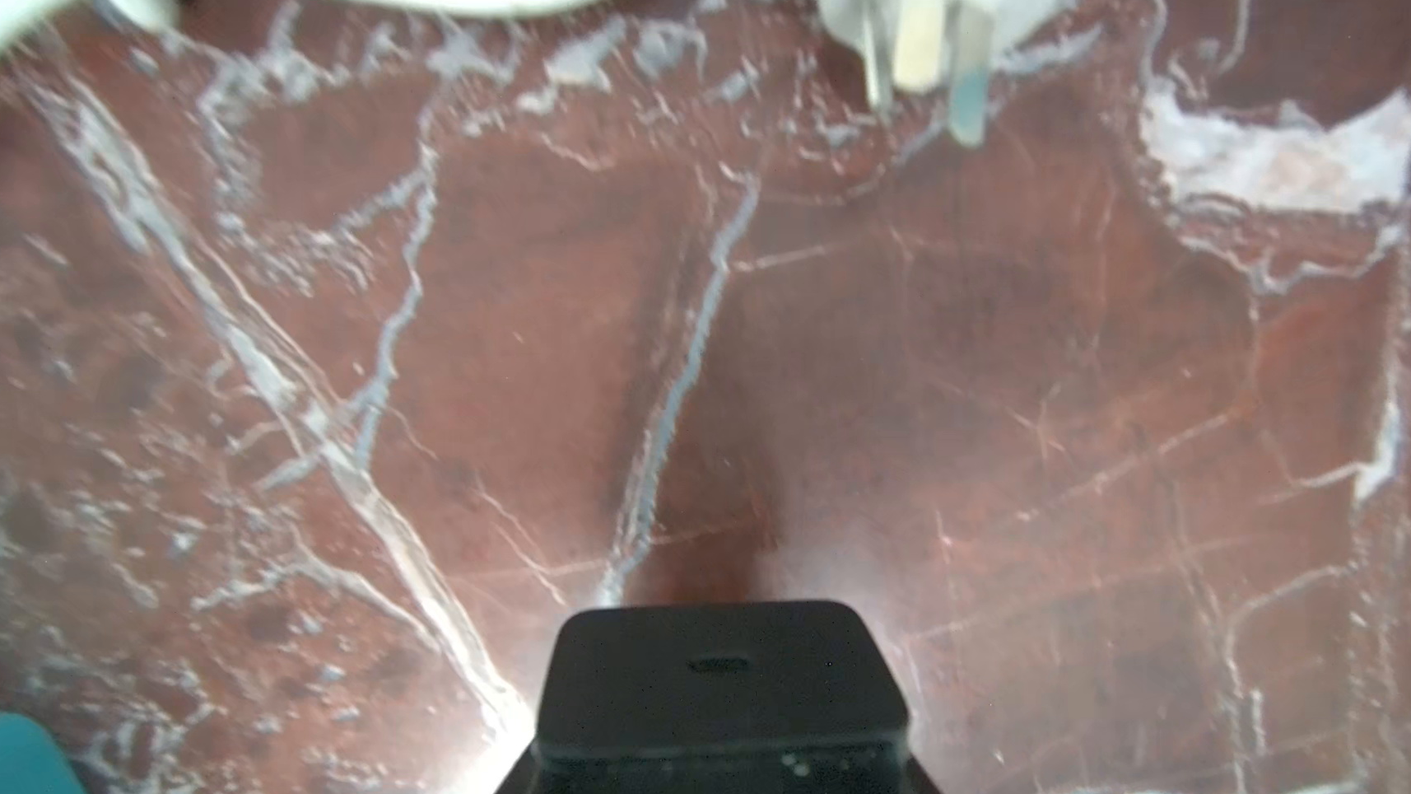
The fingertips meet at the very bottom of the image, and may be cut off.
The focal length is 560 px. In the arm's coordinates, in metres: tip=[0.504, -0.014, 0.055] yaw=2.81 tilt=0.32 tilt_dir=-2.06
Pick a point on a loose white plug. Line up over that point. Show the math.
Loose white plug: pixel (937, 16)
Where the gripper would land: (707, 646)
Offset right in the picture ≈ 0.030 m
Offset up in the picture ≈ 0.107 m
Picture right, in the arm's axes = (cos(yaw), sin(yaw)) = (cos(2.81), sin(2.81)) = (-0.946, 0.326)
Picture up, in the arm's axes = (-sin(yaw), cos(yaw)) = (-0.326, -0.946)
Move = offset right × picture right + offset up × picture up = 0.030 × (-0.946, 0.326) + 0.107 × (-0.326, -0.946) = (-0.063, -0.091) m
Goal = tip + move = (0.504, -0.014) + (-0.063, -0.091) = (0.441, -0.105) m
Distance to move = √((-0.063)² + (-0.091)²) = 0.111 m
Lined up before moving (within 0.02 m)? 0.111 ≥ 0.02, so no
